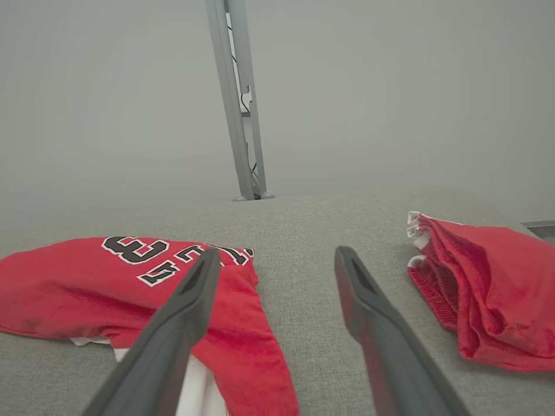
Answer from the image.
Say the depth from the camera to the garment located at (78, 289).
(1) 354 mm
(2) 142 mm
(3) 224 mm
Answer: 3
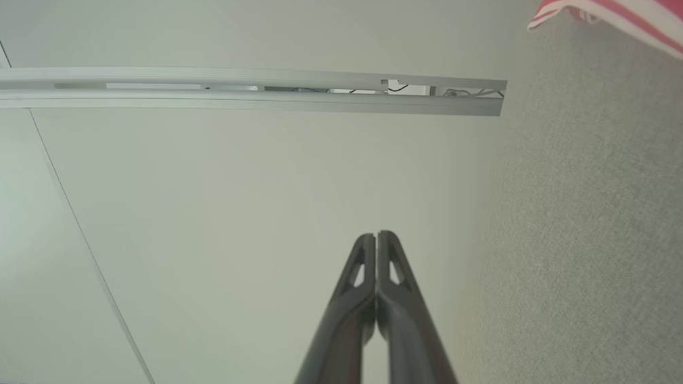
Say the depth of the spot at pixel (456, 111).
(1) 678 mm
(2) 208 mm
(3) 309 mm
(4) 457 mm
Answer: 1
